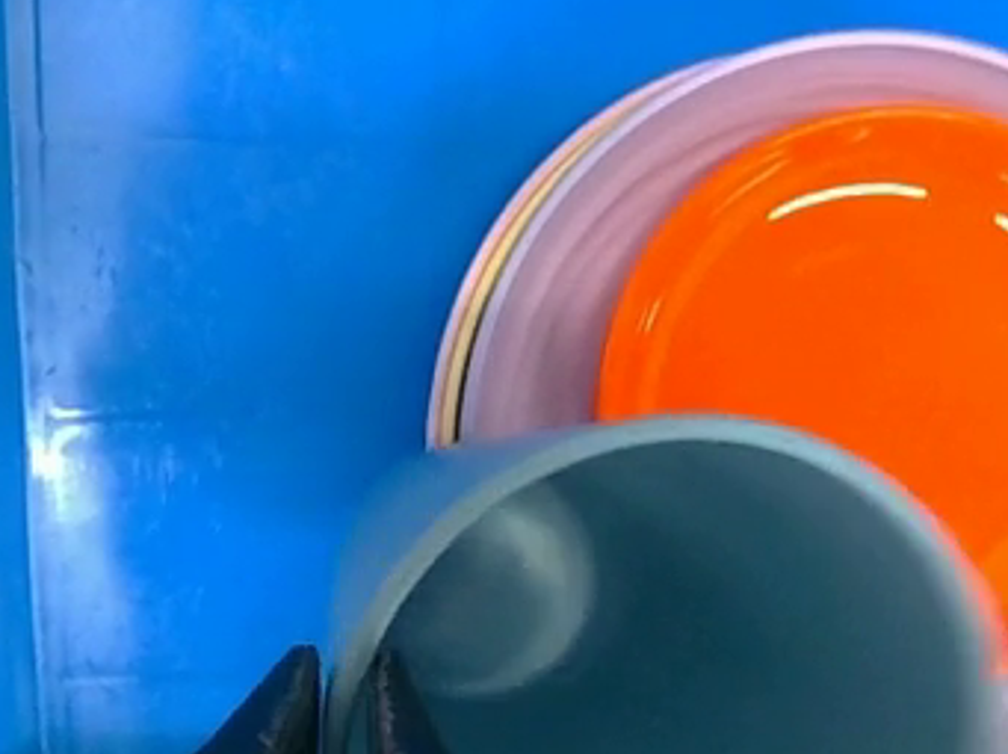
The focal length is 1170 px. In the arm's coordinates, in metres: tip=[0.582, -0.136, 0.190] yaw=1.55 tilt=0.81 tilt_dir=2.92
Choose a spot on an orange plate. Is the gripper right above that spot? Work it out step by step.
Orange plate: at (897, 282)
Spot straight below the gripper: (243, 534)
Error right in the picture ≈ 0.164 m
Error up in the picture ≈ 0.066 m
Picture right, in the arm's axes = (cos(yaw), sin(yaw)) = (cos(1.55), sin(1.55)) = (0.021, 1.000)
Picture up, in the arm's axes = (-sin(yaw), cos(yaw)) = (-1.000, 0.021)
Move = error right × picture right + error up × picture up = 0.164 × (0.021, 1.000) + 0.066 × (-1.000, 0.021) = (-0.063, 0.165) m
Target = tip + move = (0.582, -0.136) + (-0.063, 0.165) = (0.519, 0.029) m
Distance to move = √((-0.063)² + 0.165²) = 0.177 m
Lined up (within 0.02 m)? 0.177 ≥ 0.02, so no
